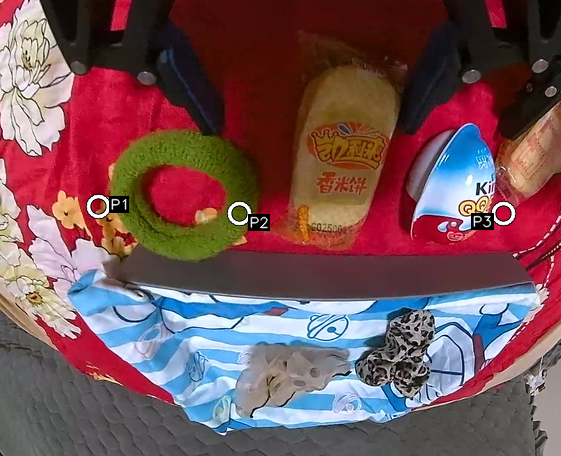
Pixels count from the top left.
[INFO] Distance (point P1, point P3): 0.272 metres.
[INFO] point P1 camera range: 0.135 metres.
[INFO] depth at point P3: 0.139 metres.
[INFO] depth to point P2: 0.129 metres.
